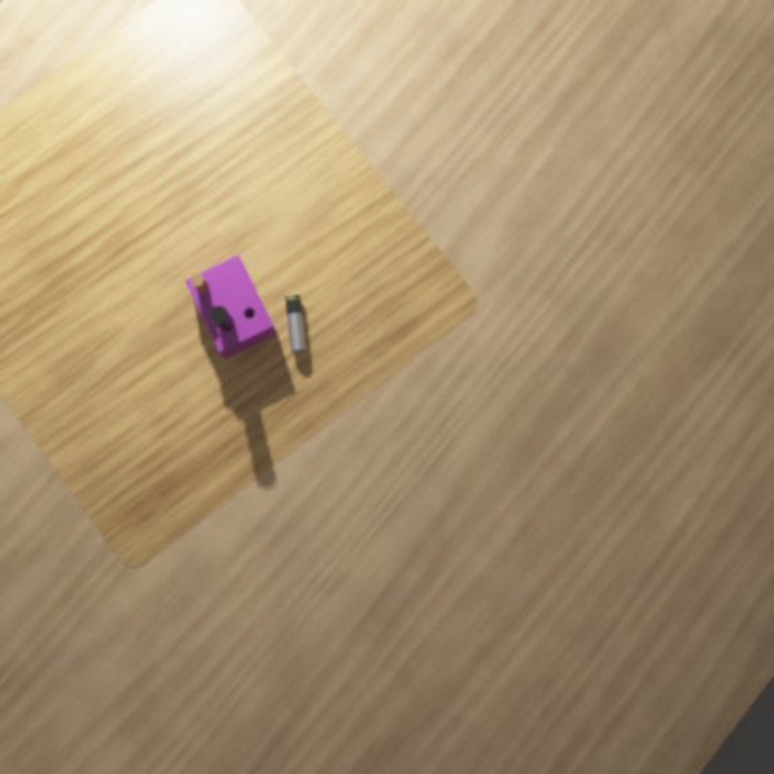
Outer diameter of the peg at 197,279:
0.01 m
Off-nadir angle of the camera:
9°
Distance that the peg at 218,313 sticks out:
0.04 m
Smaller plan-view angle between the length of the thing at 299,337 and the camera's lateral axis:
83°
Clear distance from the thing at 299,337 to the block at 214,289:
0.01 m
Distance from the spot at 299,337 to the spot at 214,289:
0.08 m
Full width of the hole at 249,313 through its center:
0.01 m
